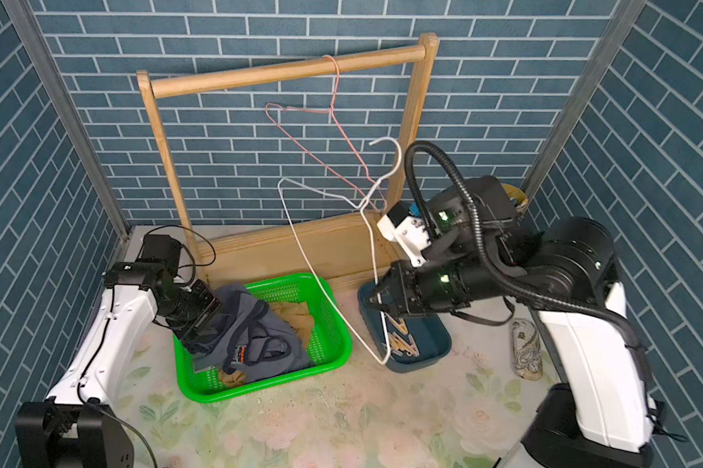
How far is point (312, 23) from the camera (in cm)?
82.5
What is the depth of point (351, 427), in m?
0.86
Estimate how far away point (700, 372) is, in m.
0.67
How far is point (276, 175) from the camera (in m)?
1.12
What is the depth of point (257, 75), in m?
0.69
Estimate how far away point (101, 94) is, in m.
0.94
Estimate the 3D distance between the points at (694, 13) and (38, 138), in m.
1.26
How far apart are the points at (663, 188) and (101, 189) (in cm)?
128.0
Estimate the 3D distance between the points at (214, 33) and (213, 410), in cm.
80.5
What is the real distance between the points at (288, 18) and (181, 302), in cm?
61.2
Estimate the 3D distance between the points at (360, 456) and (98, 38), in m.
1.02
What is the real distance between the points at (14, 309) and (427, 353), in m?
0.90
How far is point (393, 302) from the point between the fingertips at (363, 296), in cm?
10.5
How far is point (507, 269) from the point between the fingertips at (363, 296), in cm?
23.3
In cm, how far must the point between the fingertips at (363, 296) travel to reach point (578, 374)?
26.0
